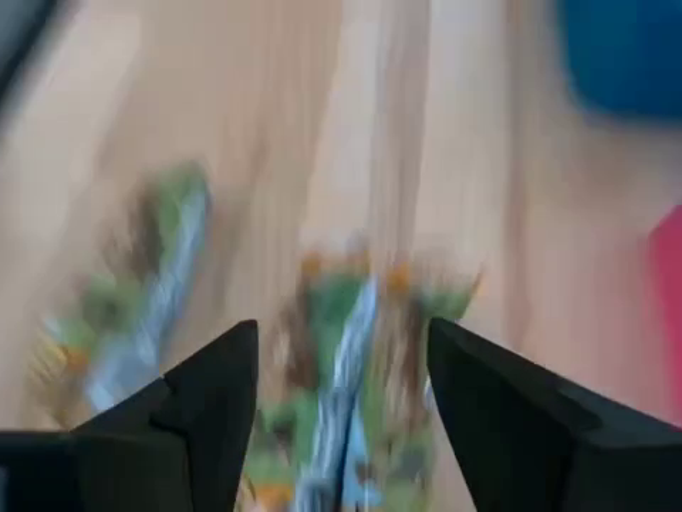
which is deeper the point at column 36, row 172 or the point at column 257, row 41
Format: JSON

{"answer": "point at column 257, row 41"}

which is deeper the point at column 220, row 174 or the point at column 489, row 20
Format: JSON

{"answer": "point at column 489, row 20"}

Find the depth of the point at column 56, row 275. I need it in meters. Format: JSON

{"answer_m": 0.160}

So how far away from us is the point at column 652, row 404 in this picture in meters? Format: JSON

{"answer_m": 0.174}

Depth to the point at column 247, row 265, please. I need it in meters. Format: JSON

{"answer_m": 0.173}

